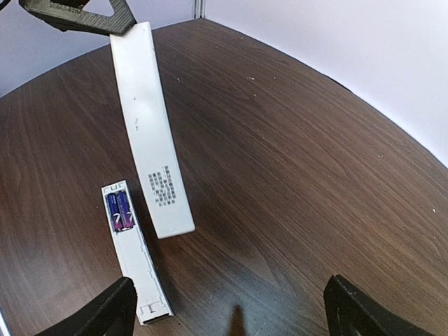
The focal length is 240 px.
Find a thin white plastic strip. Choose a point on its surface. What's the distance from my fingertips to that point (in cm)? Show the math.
Where the fingertips would meet: pixel (231, 293), depth ≈ 9.2 cm
Thin white plastic strip: pixel (142, 99), depth ≈ 14.1 cm
Ahead = object depth - fingertip depth = 14.1 - 9.2 = 4.9 cm
Right of the fingertips ≈ -5.6 cm
Down from the fingertips ≈ -9.7 cm
Distance = √(ahead² + right² + down²) = √(4.9² + (-5.6)² + (-9.7)²) = 12.2 cm
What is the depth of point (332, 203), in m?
0.28
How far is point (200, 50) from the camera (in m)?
0.50
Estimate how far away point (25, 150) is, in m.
0.28
